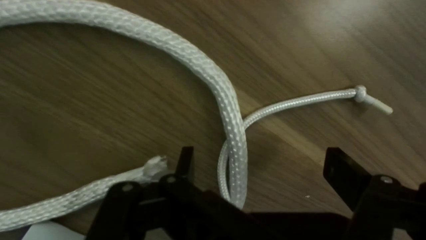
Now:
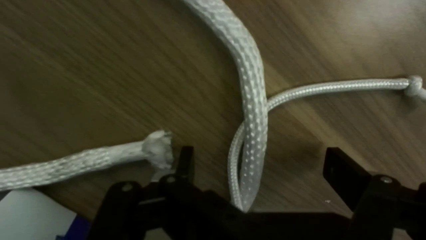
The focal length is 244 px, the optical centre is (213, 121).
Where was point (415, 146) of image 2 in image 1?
[371, 141]
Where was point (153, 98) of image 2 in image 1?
[148, 129]
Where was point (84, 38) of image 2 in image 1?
[84, 88]
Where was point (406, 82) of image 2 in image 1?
[354, 92]
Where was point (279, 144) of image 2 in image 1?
[259, 154]
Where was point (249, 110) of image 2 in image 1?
[229, 131]
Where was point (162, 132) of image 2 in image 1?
[159, 157]
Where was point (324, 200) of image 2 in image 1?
[304, 195]
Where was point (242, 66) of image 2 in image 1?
[219, 96]
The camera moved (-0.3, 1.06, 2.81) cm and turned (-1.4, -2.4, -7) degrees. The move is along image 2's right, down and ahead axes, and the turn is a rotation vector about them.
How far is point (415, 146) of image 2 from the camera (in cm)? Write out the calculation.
Same point in image 1: (371, 141)
Lens distortion: small
Corrected for the turn = (371, 141) rotated by (1.4, 2.4, 7) degrees = (382, 156)
Disparity in x = 382 - 415 = -33 px
Pixels from centre = 382 - 213 = 169 px
Depth = (focal length · move right - pixels from centre · move ahead) / disparity = (244 · (-0.3) - 169 · 2.81) / (-33) = (-73.2 - 474.89) / (-33) = -548.09 / (-33) = 16.6 cm
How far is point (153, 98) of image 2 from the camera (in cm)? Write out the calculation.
Same point in image 1: (148, 129)
Lens distortion: small
Corrected for the turn = (148, 129) rotated by (1.4, 2.4, 7) degrees = (159, 116)
Disparity in y = 116 - 98 = 18 px
Pixels from centre = 116 - 121 = -5 px
Depth = (focal length · move down - pixels from centre · move ahead) / disparity = (244 · 1.06 - (-5) · 2.81) / 18 = (258.64 - (-14.05)) / 18 = 272.69 / 18 = 15.1 cm
